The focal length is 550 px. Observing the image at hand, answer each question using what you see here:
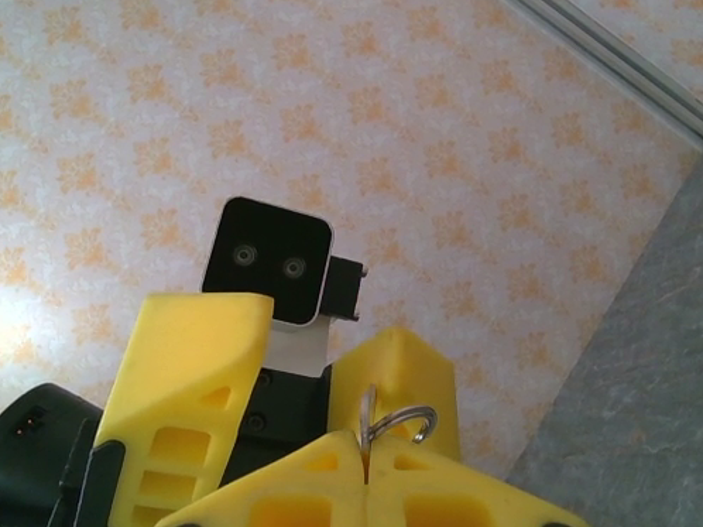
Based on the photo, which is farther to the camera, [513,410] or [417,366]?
[513,410]

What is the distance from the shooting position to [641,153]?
2.523ft

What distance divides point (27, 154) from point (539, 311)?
69.1cm

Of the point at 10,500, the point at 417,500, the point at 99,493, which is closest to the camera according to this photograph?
the point at 417,500

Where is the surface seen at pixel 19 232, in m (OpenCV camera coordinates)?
(-0.408, -0.038, 0.685)

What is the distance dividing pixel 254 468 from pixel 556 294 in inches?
26.09

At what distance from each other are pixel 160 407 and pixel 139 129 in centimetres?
67.4

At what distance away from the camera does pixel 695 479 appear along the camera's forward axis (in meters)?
0.425

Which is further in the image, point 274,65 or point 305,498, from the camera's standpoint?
point 274,65

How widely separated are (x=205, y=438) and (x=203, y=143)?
2.133 feet

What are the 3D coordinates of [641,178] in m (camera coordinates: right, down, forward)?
(0.414, -0.121, 0.767)

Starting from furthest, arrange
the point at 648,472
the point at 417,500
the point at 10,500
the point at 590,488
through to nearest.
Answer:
1. the point at 590,488
2. the point at 648,472
3. the point at 10,500
4. the point at 417,500

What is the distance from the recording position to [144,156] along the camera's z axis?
703 millimetres

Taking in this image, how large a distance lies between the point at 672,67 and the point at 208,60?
62.0cm

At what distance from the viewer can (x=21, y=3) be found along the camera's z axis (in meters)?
0.697

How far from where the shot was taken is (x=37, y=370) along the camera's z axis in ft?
2.234

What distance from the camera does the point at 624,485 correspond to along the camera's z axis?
0.490 meters

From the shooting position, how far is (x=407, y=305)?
728 mm

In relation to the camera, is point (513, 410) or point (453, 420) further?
point (513, 410)

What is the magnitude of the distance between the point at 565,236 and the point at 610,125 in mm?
176

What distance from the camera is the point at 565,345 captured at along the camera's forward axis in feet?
2.448

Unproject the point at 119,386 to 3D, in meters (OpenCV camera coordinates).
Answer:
(-0.045, 0.024, 0.110)

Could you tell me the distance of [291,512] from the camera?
0.073 meters
